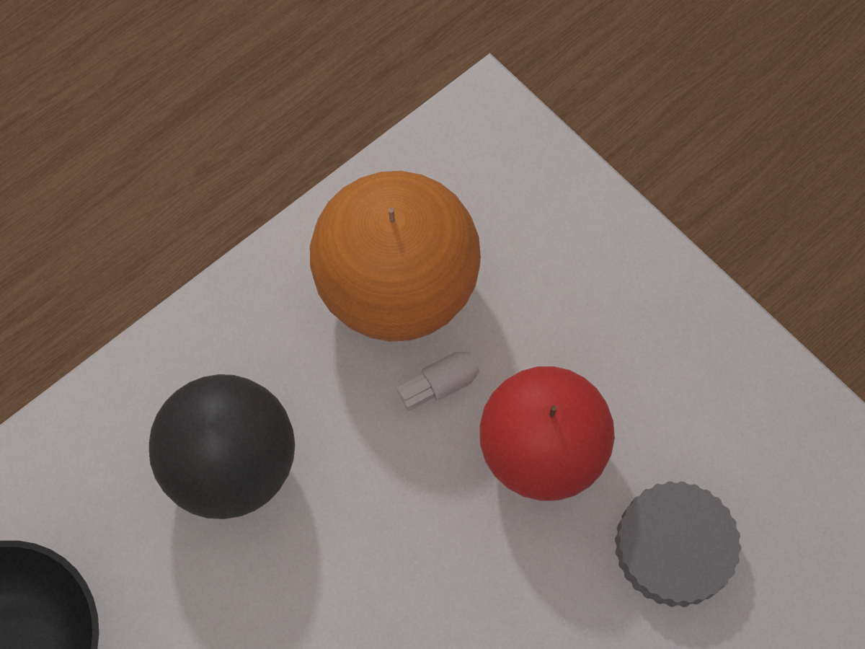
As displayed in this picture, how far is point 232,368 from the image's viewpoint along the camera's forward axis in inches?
23.35

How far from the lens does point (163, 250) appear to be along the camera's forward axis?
1441 mm

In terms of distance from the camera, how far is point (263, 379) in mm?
591

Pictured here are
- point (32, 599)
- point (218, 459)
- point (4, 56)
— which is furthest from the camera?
point (4, 56)

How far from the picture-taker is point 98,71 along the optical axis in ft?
5.047

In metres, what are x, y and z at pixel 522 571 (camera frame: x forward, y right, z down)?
(0.554, 0.043, 0.117)

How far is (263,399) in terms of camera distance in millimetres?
531

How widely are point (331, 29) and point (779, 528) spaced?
115.2 centimetres

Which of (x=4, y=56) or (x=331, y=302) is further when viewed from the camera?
(x=4, y=56)

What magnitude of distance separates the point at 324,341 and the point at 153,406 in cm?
9.1

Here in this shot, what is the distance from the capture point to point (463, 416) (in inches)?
22.95

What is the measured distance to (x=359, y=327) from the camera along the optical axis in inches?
21.97

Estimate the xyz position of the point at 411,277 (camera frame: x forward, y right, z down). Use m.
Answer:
(0.535, -0.009, -0.022)

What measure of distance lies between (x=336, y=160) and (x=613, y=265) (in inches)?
36.08

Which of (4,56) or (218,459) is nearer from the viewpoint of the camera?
(218,459)

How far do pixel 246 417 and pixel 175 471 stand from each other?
0.039 m

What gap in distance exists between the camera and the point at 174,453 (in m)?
0.514
